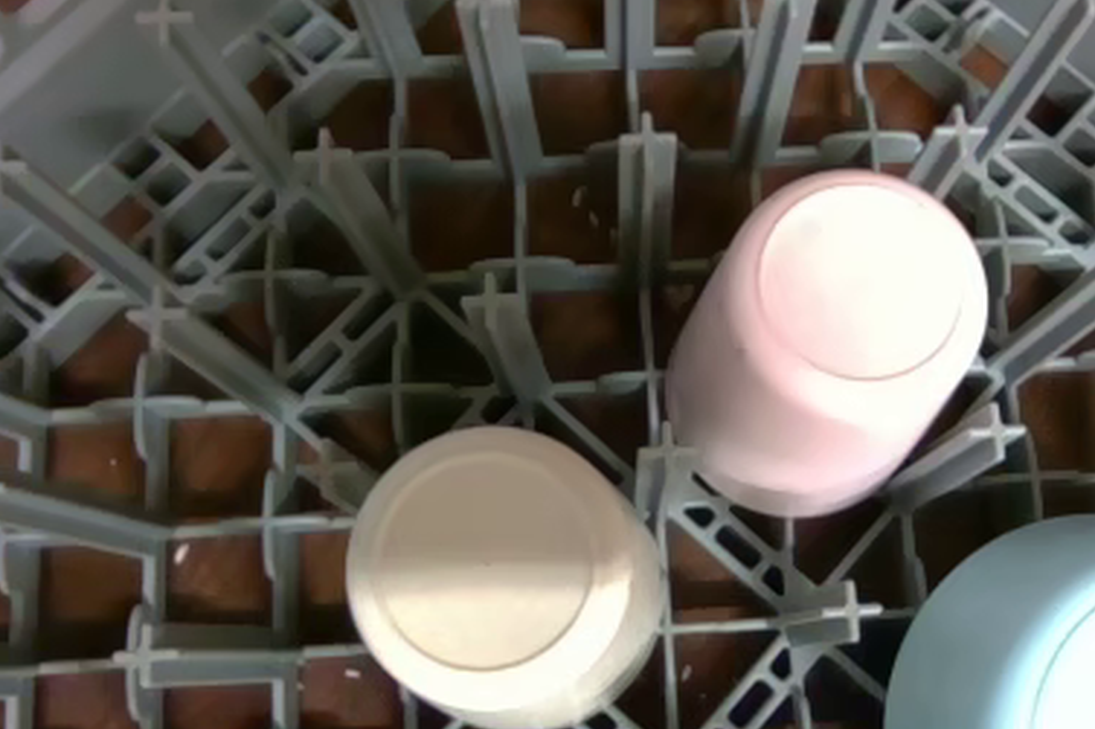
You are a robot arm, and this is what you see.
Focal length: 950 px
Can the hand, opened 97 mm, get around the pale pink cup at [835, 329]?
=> Yes
